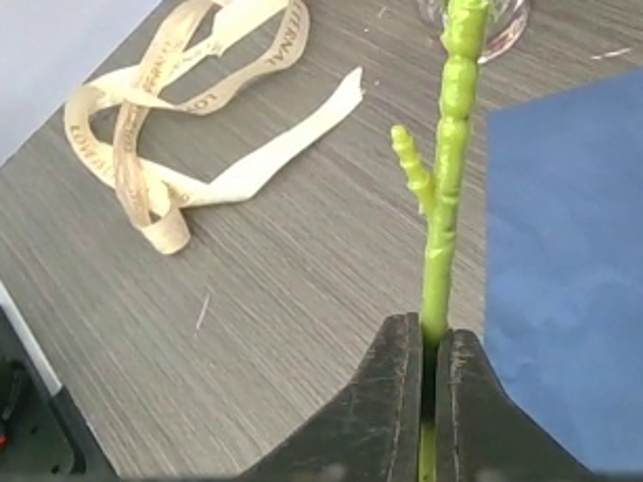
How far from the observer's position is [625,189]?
0.41 meters

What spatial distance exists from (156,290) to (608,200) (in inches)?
11.96

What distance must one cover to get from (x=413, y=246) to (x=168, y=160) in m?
0.24

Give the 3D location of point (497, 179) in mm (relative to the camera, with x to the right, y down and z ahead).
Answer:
(99, -35, 454)

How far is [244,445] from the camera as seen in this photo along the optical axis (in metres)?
0.46

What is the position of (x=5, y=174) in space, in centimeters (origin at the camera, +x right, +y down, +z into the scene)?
(-26.6, -5.6, 74.4)

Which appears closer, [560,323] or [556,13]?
[560,323]

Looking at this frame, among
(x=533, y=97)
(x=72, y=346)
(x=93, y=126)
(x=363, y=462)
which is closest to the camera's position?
(x=363, y=462)

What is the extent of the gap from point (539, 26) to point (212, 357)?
0.28 m

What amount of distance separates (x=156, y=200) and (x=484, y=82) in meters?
0.24

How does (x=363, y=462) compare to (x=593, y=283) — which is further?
(x=593, y=283)

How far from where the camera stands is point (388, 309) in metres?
0.45

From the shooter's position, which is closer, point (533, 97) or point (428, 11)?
point (533, 97)

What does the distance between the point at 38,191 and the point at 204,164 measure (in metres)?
0.18

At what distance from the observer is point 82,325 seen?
585 mm

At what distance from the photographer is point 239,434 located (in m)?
0.47

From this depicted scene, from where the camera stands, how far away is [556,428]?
36.4cm

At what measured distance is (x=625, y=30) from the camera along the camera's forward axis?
1.493 ft

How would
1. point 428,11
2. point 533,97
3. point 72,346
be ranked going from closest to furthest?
point 533,97
point 428,11
point 72,346

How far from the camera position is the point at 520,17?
0.50m

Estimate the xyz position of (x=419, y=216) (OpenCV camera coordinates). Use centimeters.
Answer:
(5.7, -1.4, 47.1)

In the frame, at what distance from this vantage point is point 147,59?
68.3cm

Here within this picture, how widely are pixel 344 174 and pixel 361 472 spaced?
446 millimetres
